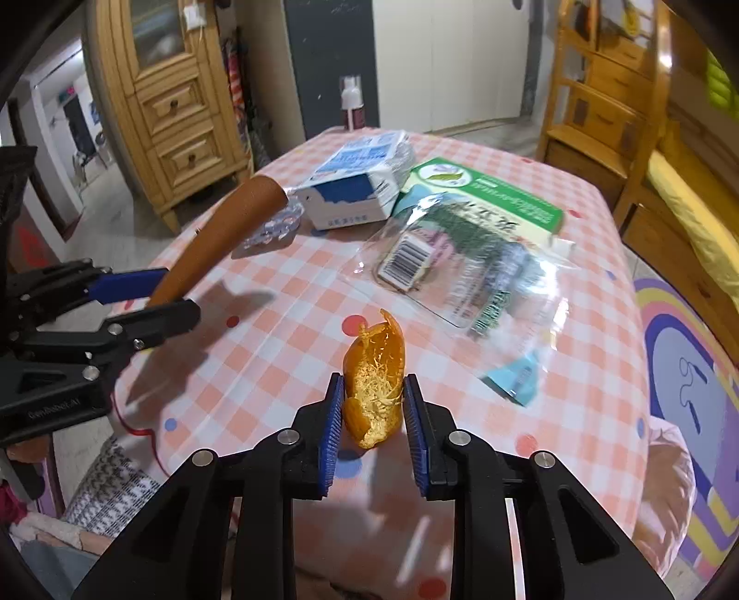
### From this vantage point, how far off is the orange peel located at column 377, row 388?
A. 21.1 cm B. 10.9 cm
B. 10.9 cm

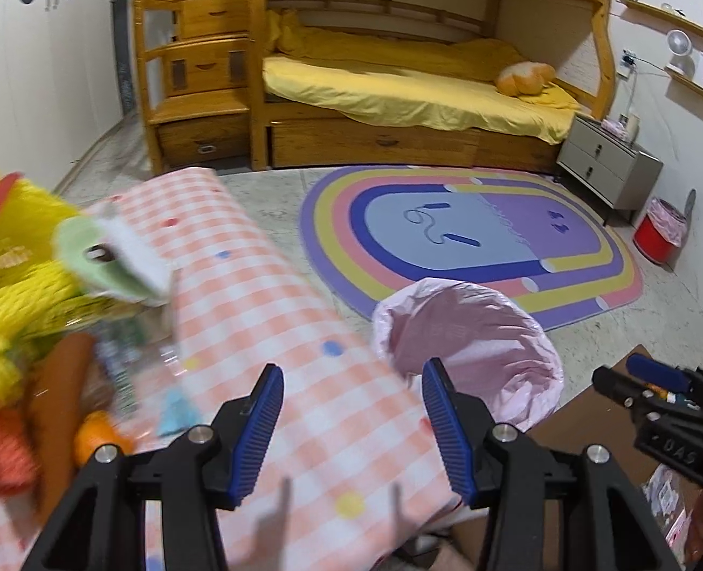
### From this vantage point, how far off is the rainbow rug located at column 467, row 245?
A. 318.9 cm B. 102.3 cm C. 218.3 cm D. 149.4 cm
B. 102.3 cm

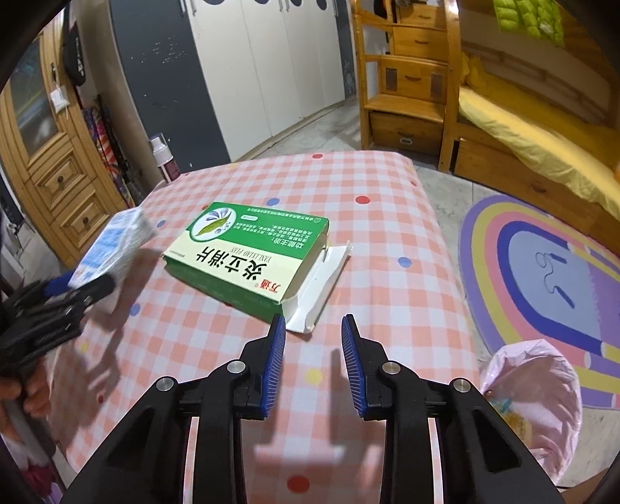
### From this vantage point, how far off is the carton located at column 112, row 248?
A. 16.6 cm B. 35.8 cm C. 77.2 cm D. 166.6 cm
A. 16.6 cm

